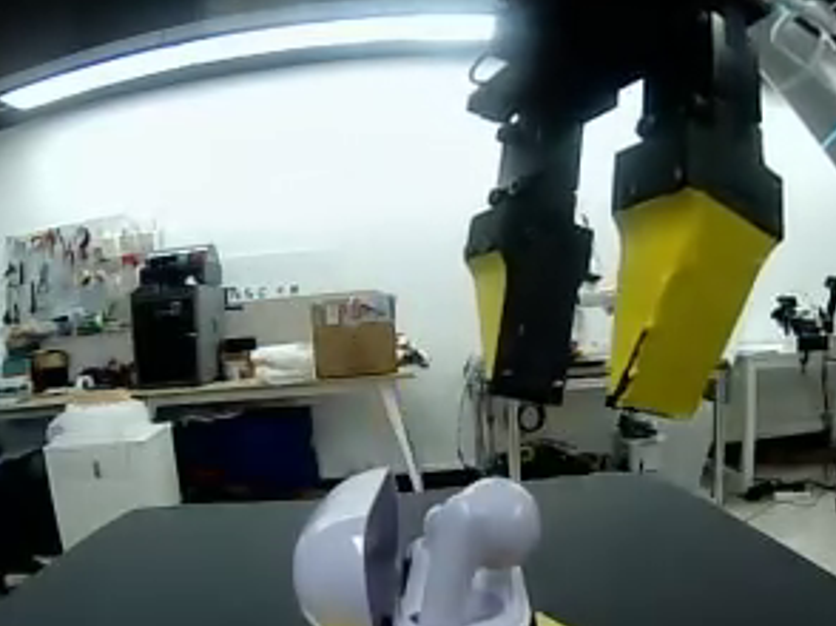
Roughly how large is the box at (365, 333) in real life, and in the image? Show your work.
Actual size ≈ 34.0 cm
Opposite edges: (312, 338), (395, 331)
Size in the image = √((395 - 312)² + (338 - 331)²) = 83 px
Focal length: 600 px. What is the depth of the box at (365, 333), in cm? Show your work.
Distance from the camera = focal length × actual size / size in the image = 600 × 34.0 / 83 = 245.8 cm
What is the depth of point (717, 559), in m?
0.466
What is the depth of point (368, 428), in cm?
309.7
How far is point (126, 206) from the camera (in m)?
2.902
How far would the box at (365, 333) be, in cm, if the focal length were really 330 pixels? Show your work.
Distance from the camera = focal length × actual size / size in the image = 330 × 34.0 / 83 = 135.2 cm
